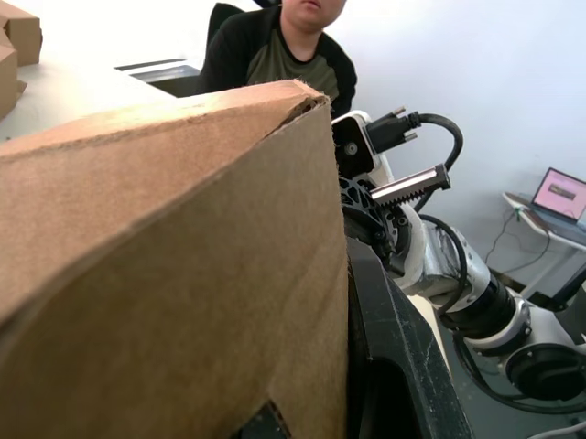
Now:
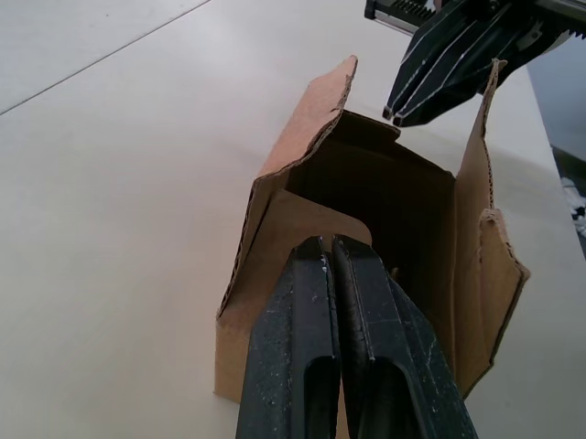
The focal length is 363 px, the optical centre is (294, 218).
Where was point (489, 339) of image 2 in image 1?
on the gripper
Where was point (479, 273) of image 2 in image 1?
on the gripper
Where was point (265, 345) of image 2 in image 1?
on the gripper
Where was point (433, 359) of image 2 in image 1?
on the gripper
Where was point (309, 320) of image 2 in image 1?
on the gripper
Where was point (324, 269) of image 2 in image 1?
on the gripper
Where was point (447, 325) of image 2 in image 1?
on the gripper
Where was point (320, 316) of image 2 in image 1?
on the gripper
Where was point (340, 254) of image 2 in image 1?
on the gripper
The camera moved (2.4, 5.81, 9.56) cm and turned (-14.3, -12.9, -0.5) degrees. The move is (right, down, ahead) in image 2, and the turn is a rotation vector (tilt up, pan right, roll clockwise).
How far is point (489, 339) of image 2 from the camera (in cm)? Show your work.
Same point in image 1: it moves with the camera, so can't triangulate
Estimated depth ≈ 7.5 cm
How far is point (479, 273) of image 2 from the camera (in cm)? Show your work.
Same point in image 1: it moves with the camera, so can't triangulate
Estimated depth ≈ 8.5 cm
